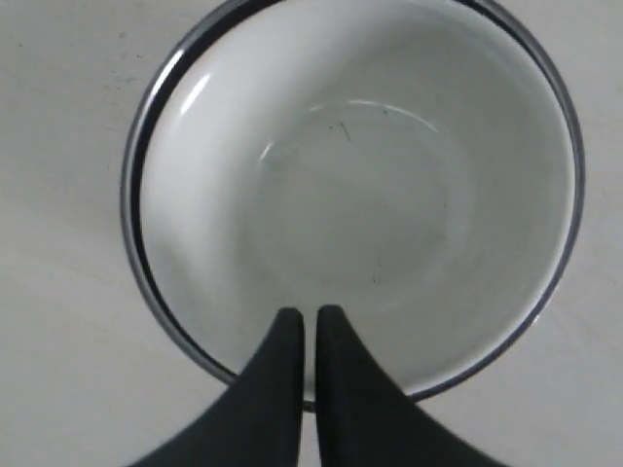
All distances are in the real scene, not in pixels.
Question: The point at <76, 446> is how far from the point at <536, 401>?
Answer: 20.6 cm

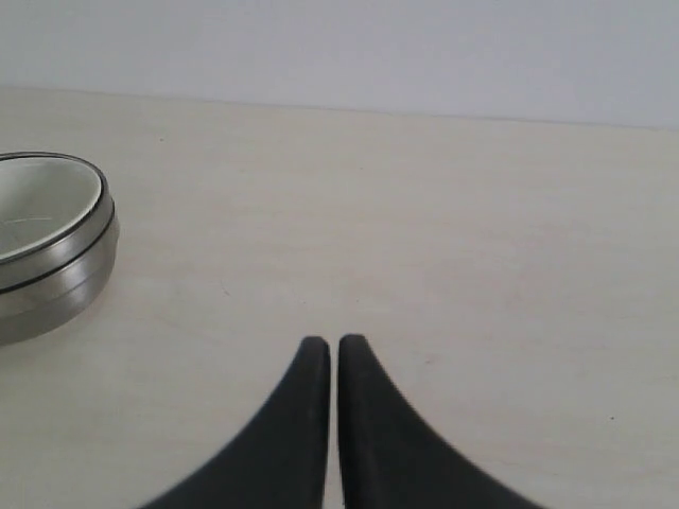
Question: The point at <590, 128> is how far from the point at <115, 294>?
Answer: 58.3 cm

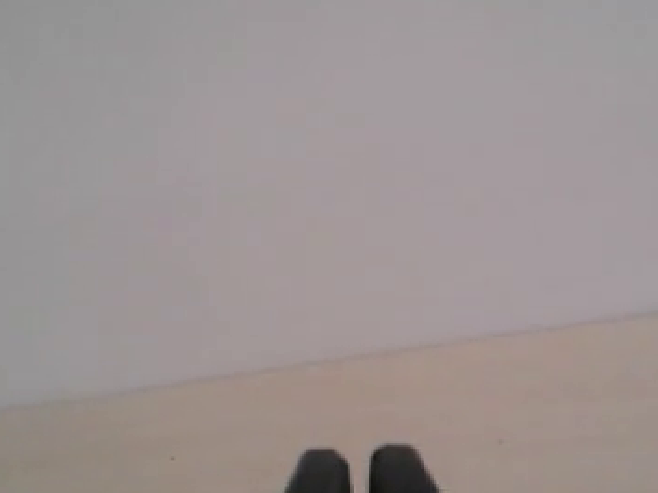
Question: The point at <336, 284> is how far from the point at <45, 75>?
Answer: 26.1 cm

